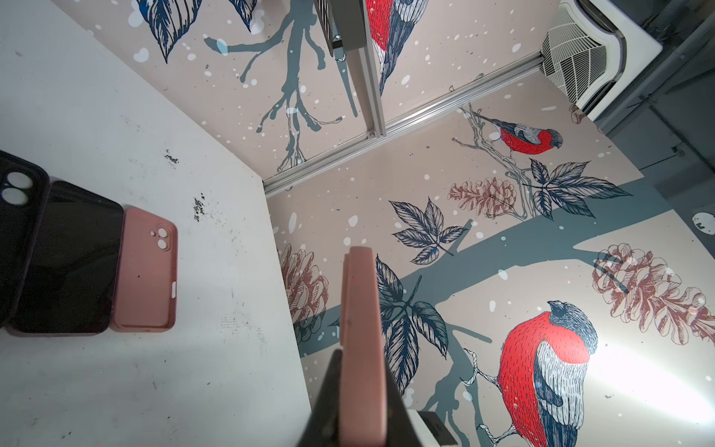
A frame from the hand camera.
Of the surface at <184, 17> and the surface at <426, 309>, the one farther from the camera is the surface at <426, 309>.
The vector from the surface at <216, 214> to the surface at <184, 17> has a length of 323 mm.
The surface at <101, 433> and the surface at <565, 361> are 767 mm apart.
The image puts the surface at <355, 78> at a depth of 635 mm.
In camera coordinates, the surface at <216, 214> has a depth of 517 mm.
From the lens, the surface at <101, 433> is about 232 mm away.
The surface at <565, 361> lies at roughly 547 mm from the camera.
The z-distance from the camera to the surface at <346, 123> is 760 mm.
